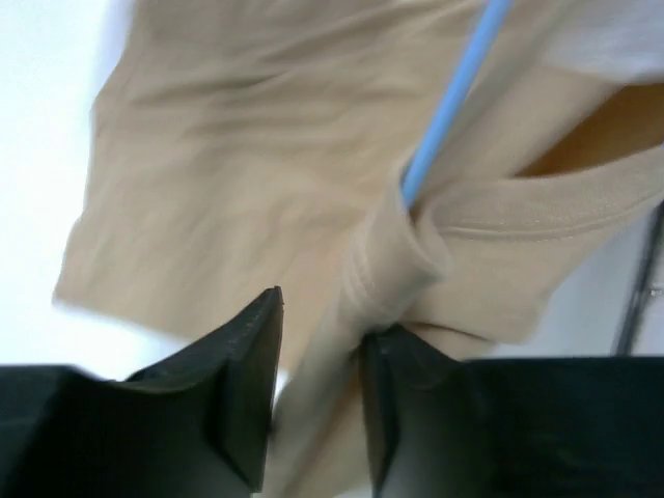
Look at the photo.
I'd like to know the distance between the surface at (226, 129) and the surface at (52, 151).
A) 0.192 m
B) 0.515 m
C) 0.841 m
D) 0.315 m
A
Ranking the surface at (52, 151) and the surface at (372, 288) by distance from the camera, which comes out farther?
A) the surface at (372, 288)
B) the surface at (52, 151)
B
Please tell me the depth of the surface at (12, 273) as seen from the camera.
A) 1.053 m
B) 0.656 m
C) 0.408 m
C
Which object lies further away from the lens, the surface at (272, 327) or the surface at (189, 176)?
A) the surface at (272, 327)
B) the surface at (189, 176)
B
